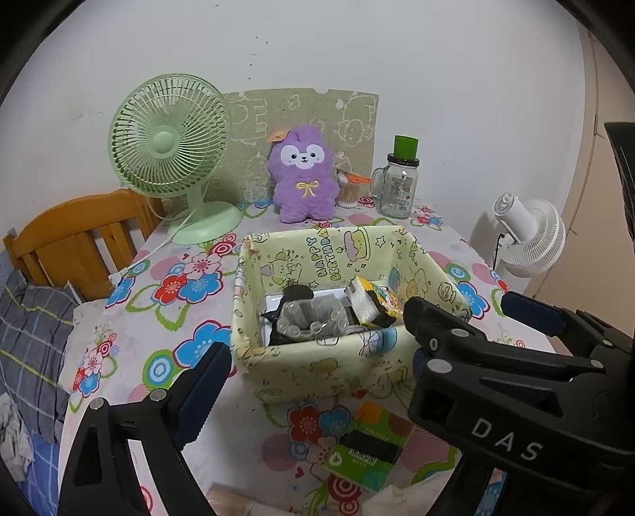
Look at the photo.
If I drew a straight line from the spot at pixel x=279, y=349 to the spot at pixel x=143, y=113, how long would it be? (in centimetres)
38.7 cm

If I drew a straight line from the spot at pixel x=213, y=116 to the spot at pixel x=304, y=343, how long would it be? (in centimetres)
35.3 cm

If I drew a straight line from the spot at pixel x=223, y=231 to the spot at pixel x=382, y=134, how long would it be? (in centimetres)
44.6 cm

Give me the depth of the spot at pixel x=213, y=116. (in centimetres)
28.6 cm

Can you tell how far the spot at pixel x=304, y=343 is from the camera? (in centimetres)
15.4 cm

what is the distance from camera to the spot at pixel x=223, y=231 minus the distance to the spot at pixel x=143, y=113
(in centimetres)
22.7 cm

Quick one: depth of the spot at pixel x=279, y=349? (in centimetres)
14.8 cm

